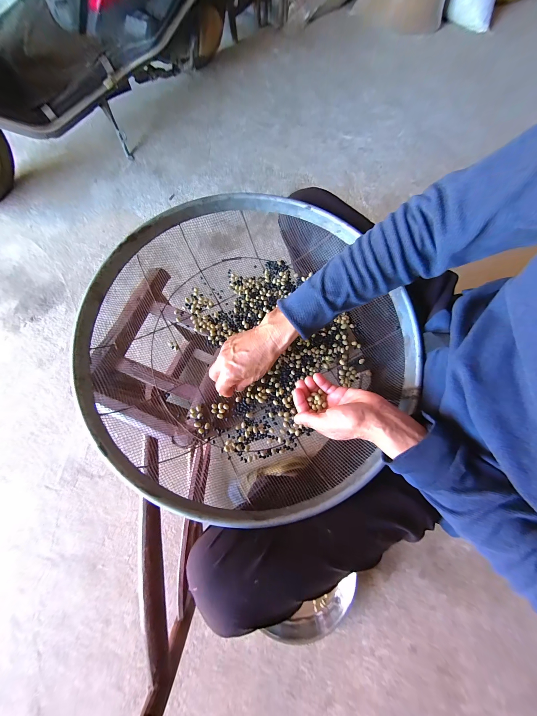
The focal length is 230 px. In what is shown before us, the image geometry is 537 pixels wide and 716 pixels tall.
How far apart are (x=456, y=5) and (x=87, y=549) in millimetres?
3238

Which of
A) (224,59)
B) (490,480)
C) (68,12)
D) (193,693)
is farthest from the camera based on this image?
(224,59)

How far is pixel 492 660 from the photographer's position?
56.5 centimetres

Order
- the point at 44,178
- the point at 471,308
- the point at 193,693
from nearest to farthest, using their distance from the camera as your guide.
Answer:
the point at 471,308, the point at 193,693, the point at 44,178

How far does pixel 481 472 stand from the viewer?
10.13 inches

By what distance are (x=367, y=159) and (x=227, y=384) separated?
4.479 feet

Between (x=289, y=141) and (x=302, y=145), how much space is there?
6.7 centimetres

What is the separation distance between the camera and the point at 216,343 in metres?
0.44

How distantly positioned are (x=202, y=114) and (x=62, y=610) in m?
2.03

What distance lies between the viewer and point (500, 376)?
26.2cm

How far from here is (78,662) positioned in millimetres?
614

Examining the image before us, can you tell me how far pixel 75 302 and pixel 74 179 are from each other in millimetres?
649

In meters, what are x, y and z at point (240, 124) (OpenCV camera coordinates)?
(-0.138, -1.138, 1.117)

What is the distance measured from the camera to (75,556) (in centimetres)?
68.6

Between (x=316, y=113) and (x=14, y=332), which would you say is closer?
(x=14, y=332)

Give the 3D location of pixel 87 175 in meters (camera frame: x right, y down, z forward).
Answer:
(-0.837, -0.844, 1.061)

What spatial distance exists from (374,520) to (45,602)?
98.7 cm

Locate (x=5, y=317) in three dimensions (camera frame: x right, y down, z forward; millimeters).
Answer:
(-1007, -156, 879)

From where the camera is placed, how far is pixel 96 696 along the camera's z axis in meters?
0.59

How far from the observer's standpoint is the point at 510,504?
236mm

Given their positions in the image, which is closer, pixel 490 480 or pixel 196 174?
pixel 490 480

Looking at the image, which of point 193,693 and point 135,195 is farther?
point 135,195

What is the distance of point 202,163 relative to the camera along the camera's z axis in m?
1.05
